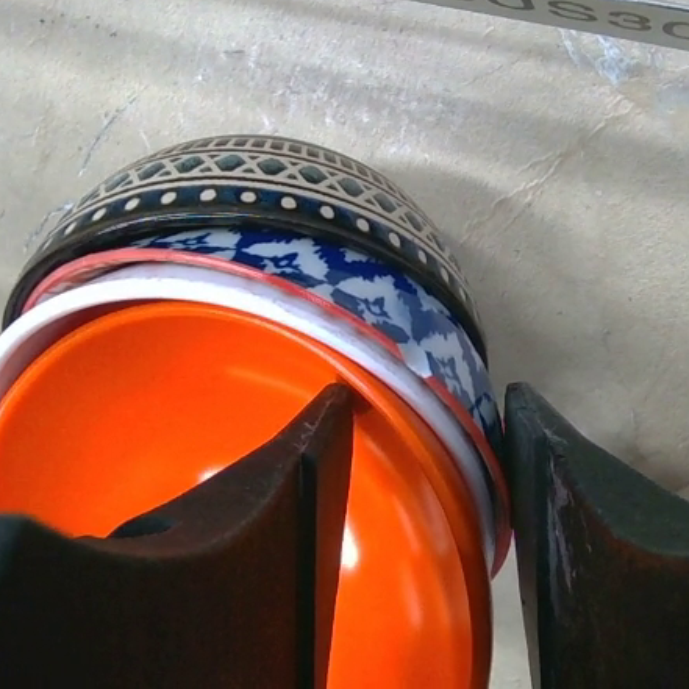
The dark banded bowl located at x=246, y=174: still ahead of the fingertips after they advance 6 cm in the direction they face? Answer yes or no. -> no
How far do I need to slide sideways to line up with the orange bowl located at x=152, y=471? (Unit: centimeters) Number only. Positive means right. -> -6.4
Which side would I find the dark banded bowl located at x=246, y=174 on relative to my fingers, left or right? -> left
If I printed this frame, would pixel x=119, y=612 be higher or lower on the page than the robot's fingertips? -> lower
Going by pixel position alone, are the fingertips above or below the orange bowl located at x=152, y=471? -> above
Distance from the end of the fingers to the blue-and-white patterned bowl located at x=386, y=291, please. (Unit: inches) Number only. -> 1.2
